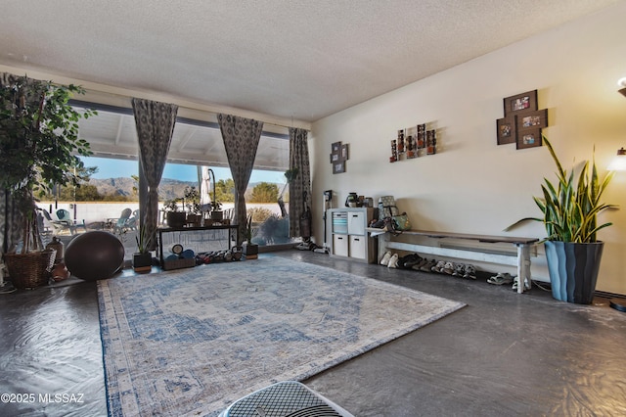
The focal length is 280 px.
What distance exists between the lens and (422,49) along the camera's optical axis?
11.8 ft

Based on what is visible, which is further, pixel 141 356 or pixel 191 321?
pixel 191 321

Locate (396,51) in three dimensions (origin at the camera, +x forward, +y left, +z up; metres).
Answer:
(3.64, -1.08, 2.03)

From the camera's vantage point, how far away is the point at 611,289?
9.30 feet

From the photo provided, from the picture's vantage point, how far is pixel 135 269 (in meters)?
4.14

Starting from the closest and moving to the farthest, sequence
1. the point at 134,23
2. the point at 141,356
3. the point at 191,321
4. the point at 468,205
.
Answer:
the point at 141,356, the point at 191,321, the point at 134,23, the point at 468,205

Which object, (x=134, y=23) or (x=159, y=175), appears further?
(x=159, y=175)

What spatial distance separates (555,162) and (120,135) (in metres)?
6.13

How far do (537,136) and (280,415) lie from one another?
390 cm

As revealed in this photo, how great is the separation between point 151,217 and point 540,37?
233 inches

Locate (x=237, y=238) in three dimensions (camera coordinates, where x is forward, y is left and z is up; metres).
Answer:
(5.45, 1.47, -0.58)

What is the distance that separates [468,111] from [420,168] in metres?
1.03

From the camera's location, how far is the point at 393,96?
4910 millimetres

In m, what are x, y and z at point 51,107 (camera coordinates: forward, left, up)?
(3.43, 3.18, 1.23)

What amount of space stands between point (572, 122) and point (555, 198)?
93 centimetres

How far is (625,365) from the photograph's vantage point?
161 cm

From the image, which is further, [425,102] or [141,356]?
[425,102]

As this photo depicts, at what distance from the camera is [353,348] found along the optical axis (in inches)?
70.8

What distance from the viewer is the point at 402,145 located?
4.67m

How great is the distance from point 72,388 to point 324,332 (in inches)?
57.2

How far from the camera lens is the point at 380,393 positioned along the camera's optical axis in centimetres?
140

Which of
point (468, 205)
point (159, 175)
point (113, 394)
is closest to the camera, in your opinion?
point (113, 394)

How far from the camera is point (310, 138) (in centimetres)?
679
